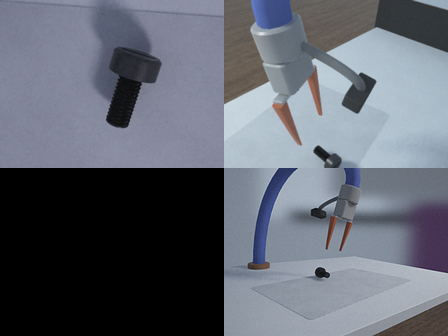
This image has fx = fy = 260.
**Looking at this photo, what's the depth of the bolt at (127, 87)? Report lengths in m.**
0.197

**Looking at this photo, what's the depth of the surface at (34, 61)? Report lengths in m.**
0.235

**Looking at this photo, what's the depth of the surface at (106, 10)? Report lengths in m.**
0.214

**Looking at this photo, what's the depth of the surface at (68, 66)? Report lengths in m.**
0.231

